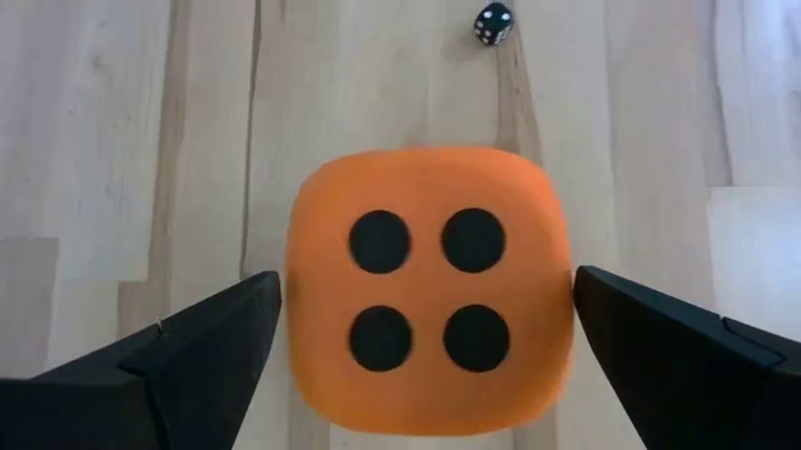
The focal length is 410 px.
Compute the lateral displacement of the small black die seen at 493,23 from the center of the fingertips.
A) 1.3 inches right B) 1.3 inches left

A

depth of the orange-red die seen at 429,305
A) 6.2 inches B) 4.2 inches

B

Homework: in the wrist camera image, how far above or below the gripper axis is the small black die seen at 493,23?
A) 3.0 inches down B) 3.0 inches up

B

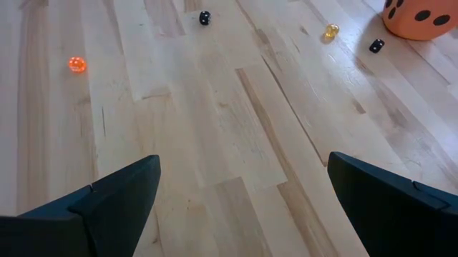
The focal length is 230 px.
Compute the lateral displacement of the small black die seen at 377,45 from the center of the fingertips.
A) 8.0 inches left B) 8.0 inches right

B

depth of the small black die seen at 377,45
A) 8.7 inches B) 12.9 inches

B

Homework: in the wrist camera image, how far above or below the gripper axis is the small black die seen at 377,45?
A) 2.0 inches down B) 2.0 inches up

B

